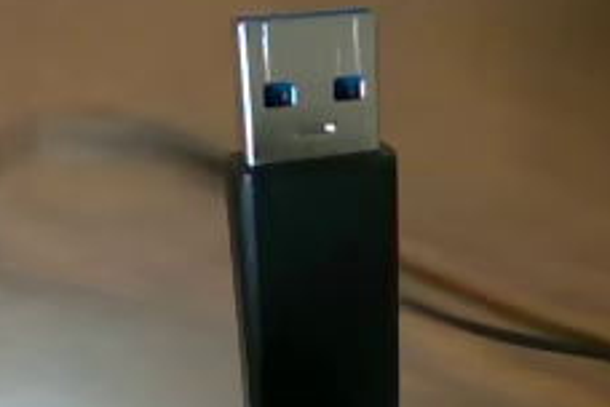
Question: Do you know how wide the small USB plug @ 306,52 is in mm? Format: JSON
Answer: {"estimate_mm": 14}

